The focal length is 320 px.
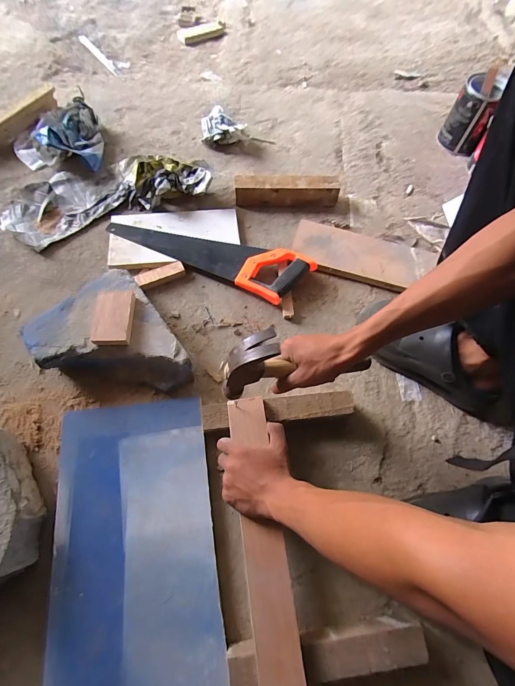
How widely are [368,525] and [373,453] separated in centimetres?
32.0

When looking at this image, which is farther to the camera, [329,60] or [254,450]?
[329,60]

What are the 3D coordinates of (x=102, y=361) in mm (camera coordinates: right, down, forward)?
(-256, 37, 521)

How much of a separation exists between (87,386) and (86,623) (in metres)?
0.341

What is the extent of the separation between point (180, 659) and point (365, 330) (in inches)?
18.52

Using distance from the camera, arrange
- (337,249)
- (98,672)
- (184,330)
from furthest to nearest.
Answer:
(337,249)
(184,330)
(98,672)

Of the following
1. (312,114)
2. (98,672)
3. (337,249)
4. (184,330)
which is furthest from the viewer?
(312,114)

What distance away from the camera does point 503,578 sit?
153 mm

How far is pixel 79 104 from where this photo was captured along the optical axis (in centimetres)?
79.3

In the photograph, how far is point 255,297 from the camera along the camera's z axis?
652 mm

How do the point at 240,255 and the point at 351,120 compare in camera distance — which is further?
the point at 351,120

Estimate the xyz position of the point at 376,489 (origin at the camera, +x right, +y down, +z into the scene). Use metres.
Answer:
(0.191, 0.242, 0.492)

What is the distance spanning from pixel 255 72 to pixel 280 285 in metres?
0.846

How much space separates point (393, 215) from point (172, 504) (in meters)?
0.769

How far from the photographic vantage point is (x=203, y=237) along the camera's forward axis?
2.281 feet

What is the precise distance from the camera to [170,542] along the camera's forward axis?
43.0cm

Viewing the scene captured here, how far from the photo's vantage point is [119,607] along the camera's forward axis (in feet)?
1.275

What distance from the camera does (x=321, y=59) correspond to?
1140 millimetres

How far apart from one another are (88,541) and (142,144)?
2.875 feet

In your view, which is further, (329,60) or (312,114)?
(329,60)

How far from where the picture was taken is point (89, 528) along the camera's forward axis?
428 mm

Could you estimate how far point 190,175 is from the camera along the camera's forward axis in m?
0.736

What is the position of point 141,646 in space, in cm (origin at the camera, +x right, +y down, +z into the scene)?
(-14.7, 38.9, 36.7)
